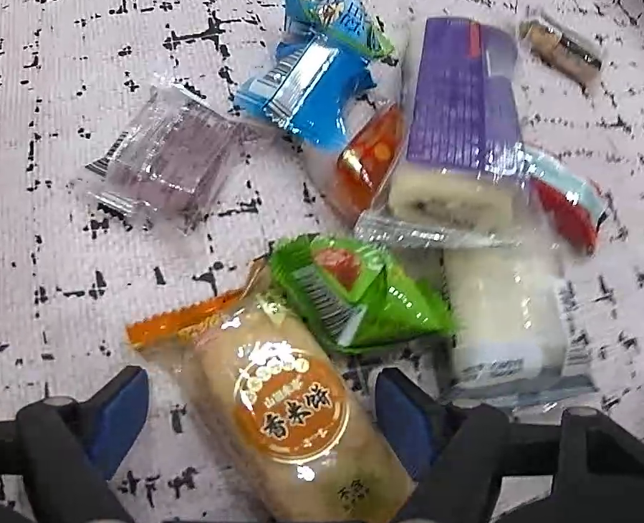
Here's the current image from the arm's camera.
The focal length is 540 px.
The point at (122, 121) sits 18.6 cm from the camera.
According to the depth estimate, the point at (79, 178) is 17.3 cm from the camera.
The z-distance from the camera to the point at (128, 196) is 15.9 cm.
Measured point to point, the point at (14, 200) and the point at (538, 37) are 25.6 cm apart.
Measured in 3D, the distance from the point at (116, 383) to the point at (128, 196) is 6.5 cm.
